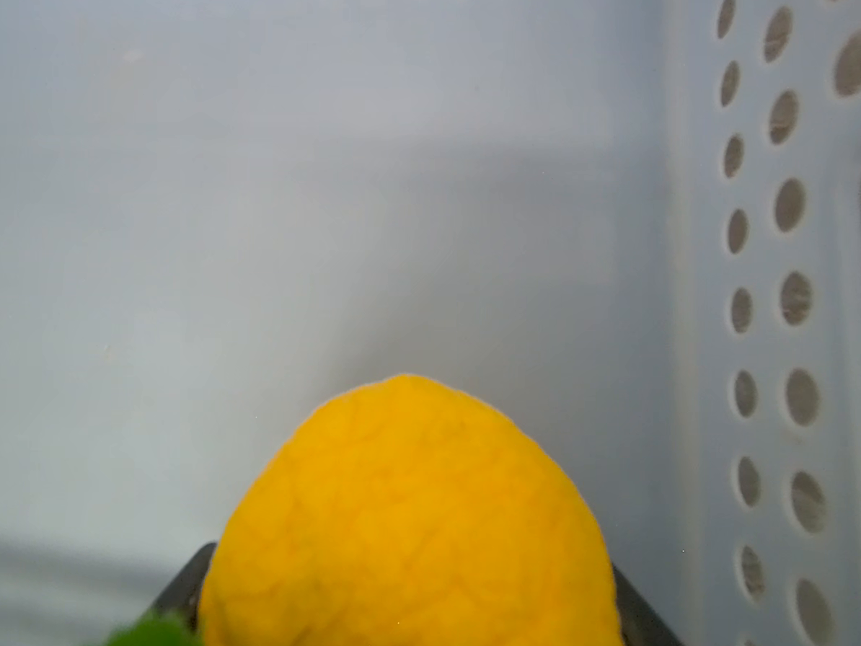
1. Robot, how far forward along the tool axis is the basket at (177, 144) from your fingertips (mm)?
around 84 mm
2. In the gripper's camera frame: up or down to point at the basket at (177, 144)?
up
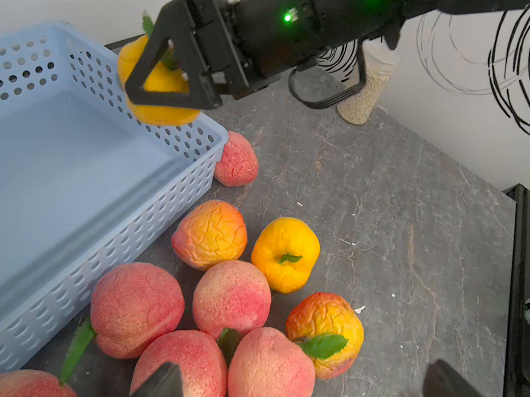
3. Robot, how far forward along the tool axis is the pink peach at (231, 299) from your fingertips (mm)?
around 135 mm
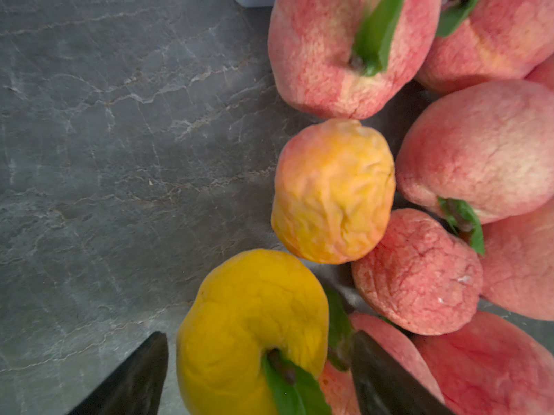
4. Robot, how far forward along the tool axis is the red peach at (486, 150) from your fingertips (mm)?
around 37 mm
